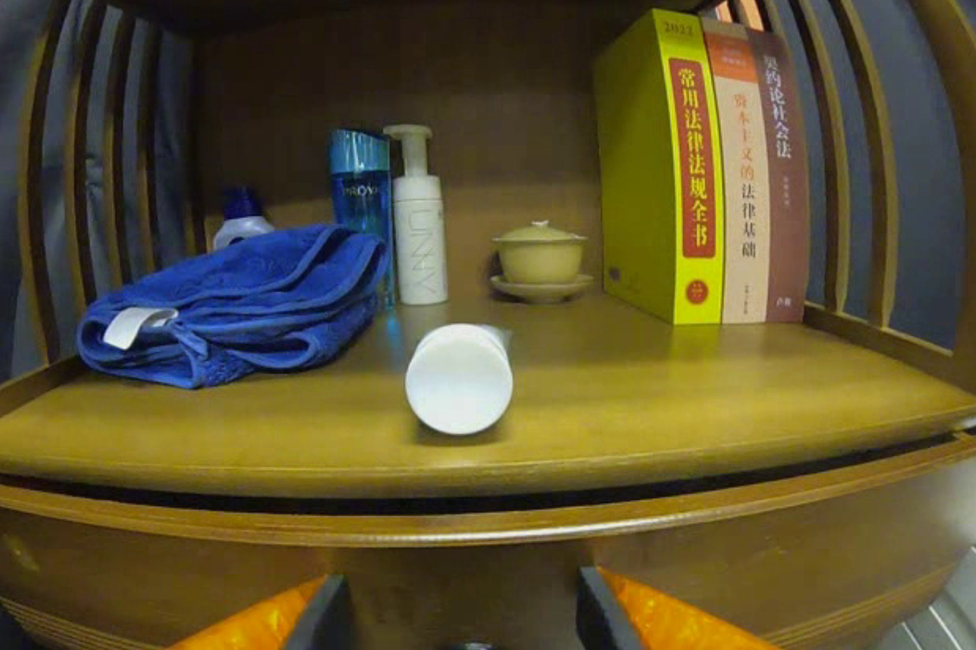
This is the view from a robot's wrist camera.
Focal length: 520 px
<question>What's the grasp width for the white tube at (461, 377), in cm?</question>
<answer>About 3.8 cm across.</answer>
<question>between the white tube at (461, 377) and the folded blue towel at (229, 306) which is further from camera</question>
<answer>The folded blue towel, by depth.</answer>
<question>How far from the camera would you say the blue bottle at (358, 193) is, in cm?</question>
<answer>The camera is 41.6 cm from the blue bottle at (358, 193).</answer>
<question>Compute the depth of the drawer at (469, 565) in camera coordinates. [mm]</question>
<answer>Around 134 mm.</answer>
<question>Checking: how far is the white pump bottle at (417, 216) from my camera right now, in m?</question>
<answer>Depth: 0.444 m.</answer>
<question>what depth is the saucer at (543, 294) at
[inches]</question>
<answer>Roughly 17.0 in.</answer>
